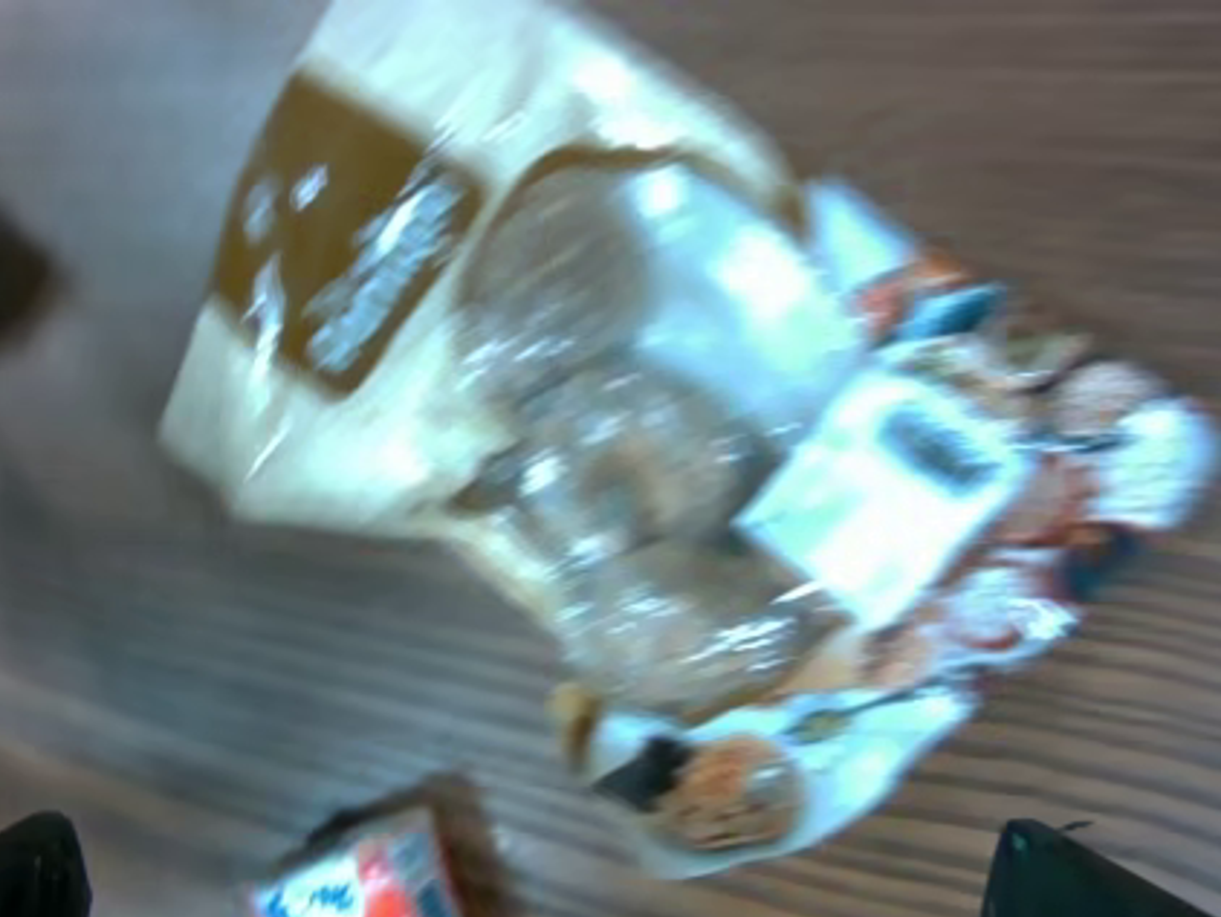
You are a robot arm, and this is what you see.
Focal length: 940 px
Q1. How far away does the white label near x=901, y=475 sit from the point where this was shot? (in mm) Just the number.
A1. 199

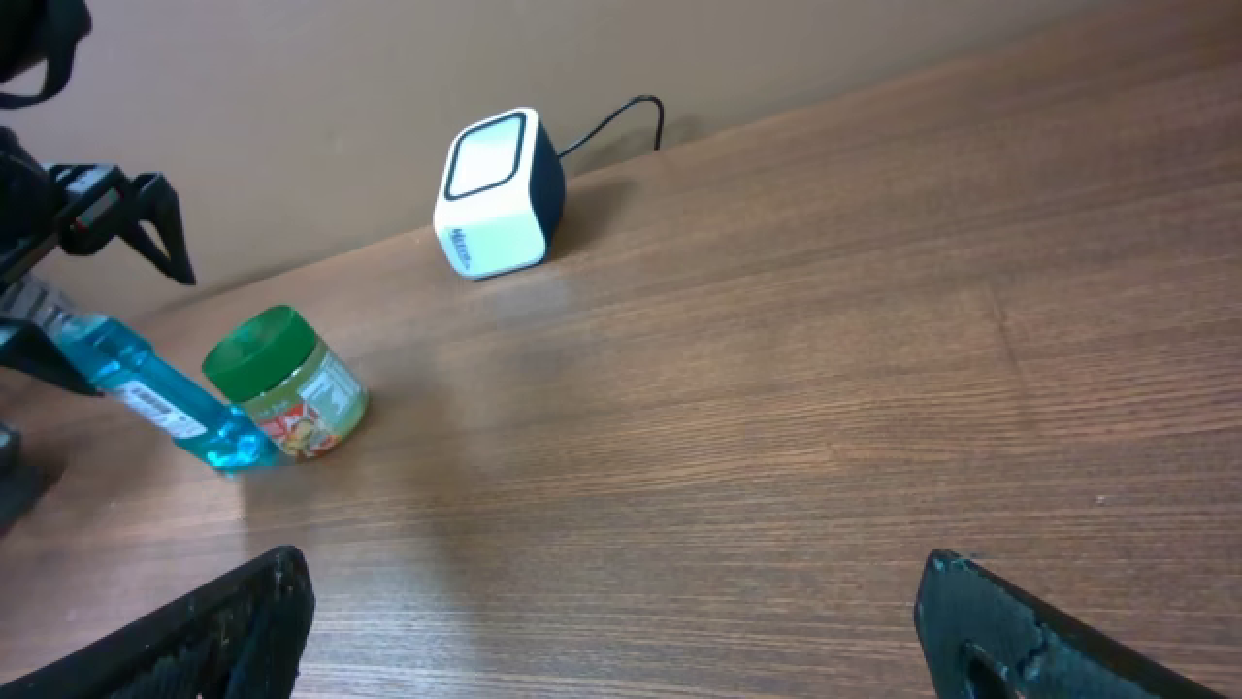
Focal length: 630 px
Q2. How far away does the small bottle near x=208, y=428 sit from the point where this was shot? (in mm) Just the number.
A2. 419

